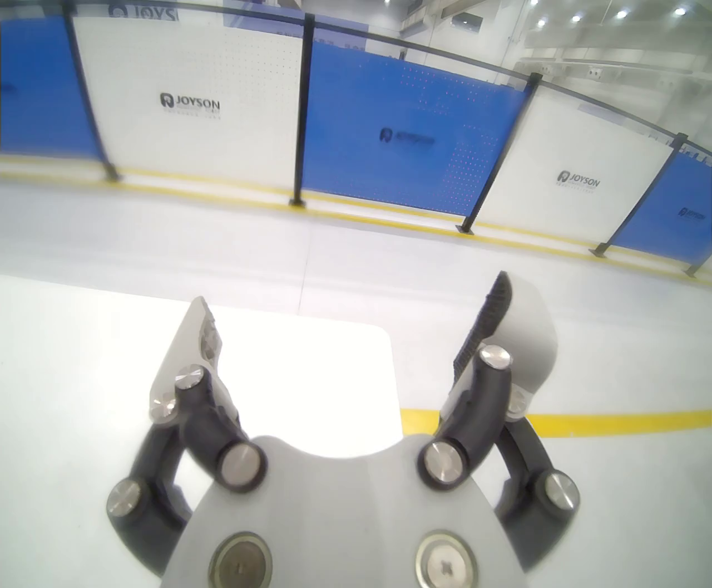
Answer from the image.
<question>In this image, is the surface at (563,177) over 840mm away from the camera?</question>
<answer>yes</answer>
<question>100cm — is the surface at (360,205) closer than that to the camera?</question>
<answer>no</answer>
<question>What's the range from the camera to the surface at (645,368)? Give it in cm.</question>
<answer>about 139.5cm</answer>
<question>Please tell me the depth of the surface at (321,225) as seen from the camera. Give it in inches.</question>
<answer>about 74.7in</answer>
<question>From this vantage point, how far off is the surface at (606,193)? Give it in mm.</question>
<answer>about 2093mm</answer>
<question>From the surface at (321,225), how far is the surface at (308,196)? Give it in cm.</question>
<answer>about 36.4cm</answer>
